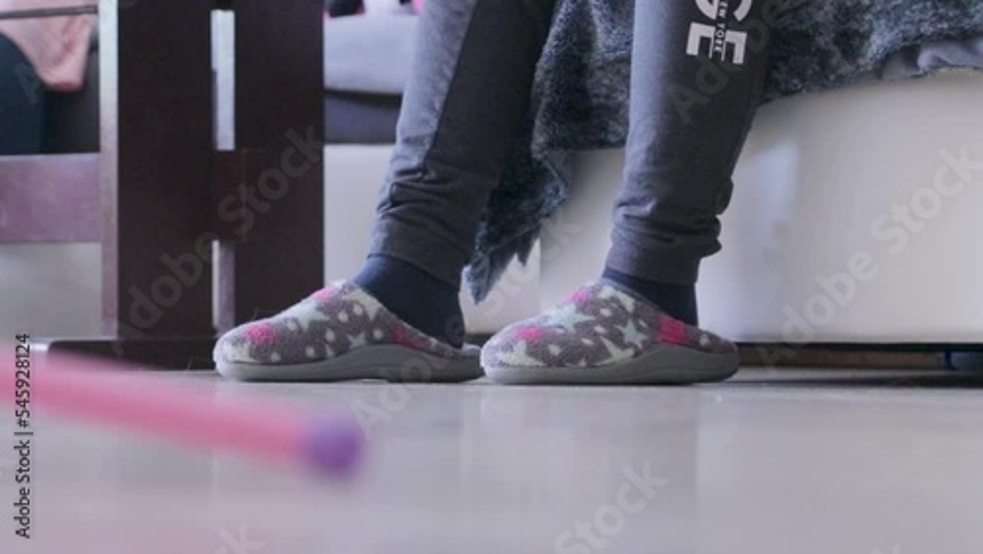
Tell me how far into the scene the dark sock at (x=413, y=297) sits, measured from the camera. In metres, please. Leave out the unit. 2.32
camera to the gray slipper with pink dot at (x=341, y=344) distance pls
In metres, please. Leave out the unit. 2.30
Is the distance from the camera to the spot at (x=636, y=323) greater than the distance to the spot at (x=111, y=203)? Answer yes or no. no
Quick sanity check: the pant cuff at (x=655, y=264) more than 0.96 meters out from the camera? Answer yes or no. yes
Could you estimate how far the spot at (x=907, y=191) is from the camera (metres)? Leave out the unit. 2.29
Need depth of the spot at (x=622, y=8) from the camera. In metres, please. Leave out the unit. 2.39
